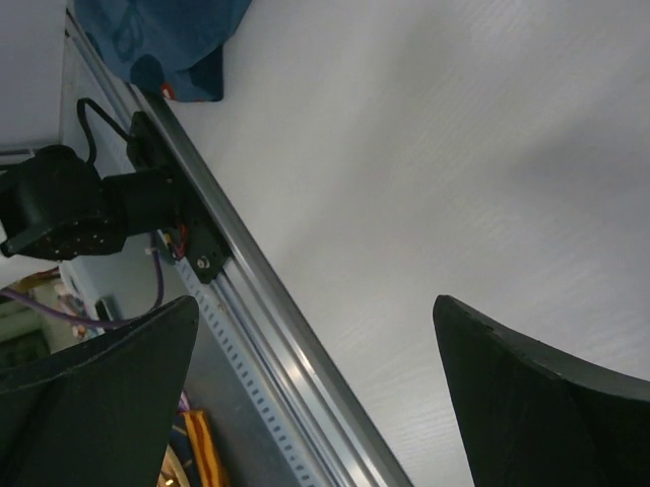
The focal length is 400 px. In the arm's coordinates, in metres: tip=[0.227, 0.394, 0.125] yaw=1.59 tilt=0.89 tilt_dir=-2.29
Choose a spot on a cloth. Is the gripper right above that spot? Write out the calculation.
Cloth: at (158, 45)
Going straight down, the gripper lands at: (443, 239)
Gap right in the picture ≈ -0.236 m
Gap up in the picture ≈ 0.118 m
Picture right, in the arm's axes = (cos(yaw), sin(yaw)) = (cos(1.59), sin(1.59)) = (-0.019, 1.000)
Picture up, in the arm's axes = (-sin(yaw), cos(yaw)) = (-1.000, -0.019)
Move = gap right × picture right + gap up × picture up = -0.236 × (-0.019, 1.000) + 0.118 × (-1.000, -0.019) = (-0.114, -0.238) m
Goal = tip + move = (0.227, 0.394) + (-0.114, -0.238) = (0.113, 0.156) m
Distance to move = √((-0.114)² + (-0.238)²) = 0.264 m
Lined up (within 0.02 m)? 0.264 ≥ 0.02, so no
